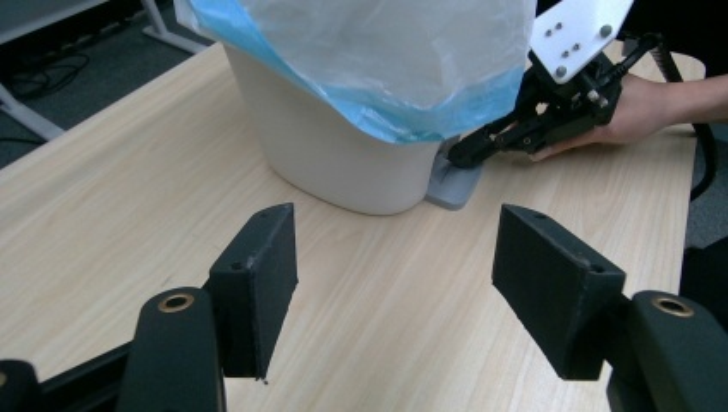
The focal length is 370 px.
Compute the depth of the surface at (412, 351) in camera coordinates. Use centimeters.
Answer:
25.7 cm
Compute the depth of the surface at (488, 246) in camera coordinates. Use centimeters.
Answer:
30.9 cm
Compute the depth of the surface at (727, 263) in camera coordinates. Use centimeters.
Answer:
33.5 cm
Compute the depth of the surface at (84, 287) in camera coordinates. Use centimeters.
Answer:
29.6 cm
